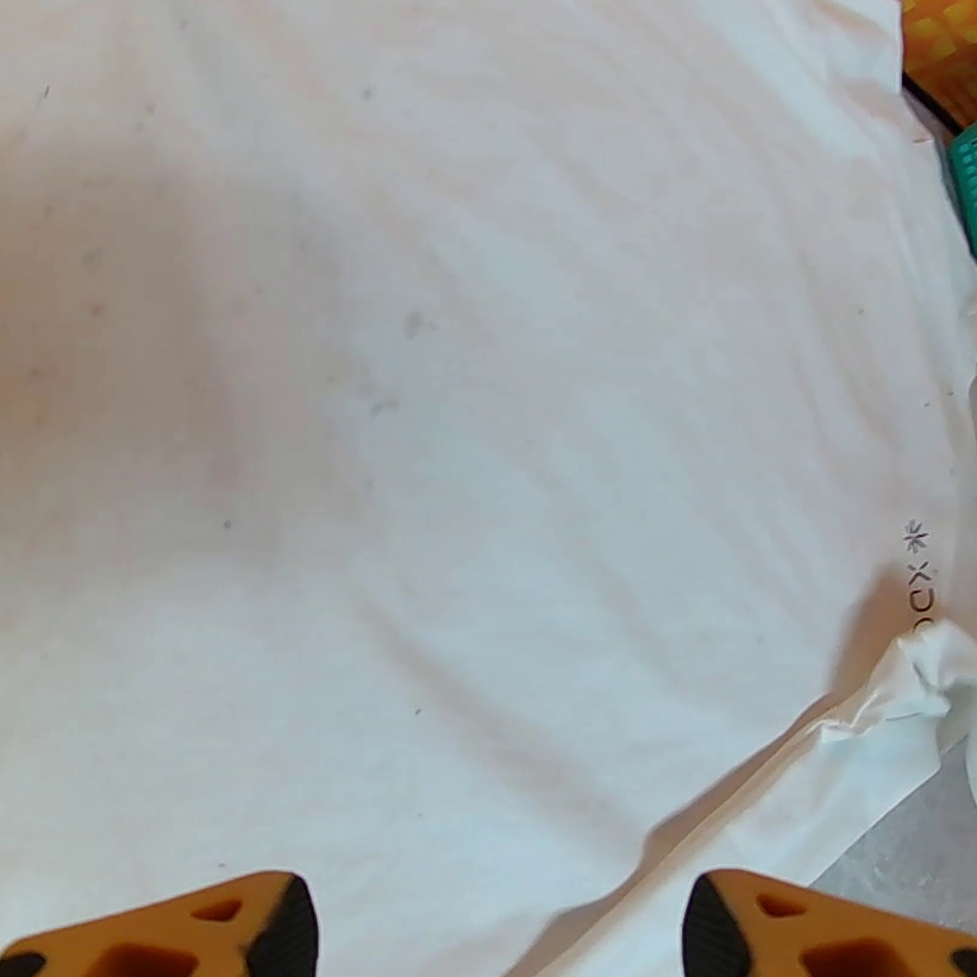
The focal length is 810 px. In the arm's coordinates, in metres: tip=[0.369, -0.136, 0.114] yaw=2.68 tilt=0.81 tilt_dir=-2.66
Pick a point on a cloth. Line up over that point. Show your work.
Cloth: at (359, 380)
Spot straight below the gripper: (204, 738)
Error right in the image: about 0.040 m
Error up in the image: about 0.094 m
Image right, in the arm's axes = (cos(yaw), sin(yaw)) = (cos(2.68), sin(2.68)) = (-0.895, 0.445)
Image up, in the arm's axes = (-sin(yaw), cos(yaw)) = (-0.445, -0.895)
Move = error right * image right + error up * image up = 0.040 * (-0.895, 0.445) + 0.094 * (-0.445, -0.895) = (-0.078, -0.066) m
Target = tip + move = (0.369, -0.136) + (-0.078, -0.066) = (0.291, -0.202) m
Distance to move = sqrt((-0.078)^2 + (-0.066)^2) = 0.102 m
Lined up already (within 0.02 m)? 0.102 >= 0.02, so no
